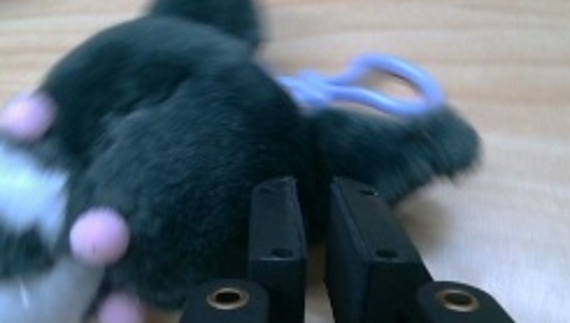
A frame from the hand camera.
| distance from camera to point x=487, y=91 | 15.3 centimetres |
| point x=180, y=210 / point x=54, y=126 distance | 3.3 centimetres |
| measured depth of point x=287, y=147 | 10.0 centimetres |
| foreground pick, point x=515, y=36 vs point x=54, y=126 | point x=54, y=126 |
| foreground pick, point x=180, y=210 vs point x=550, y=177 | point x=180, y=210 |
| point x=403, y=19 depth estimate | 17.4 centimetres |
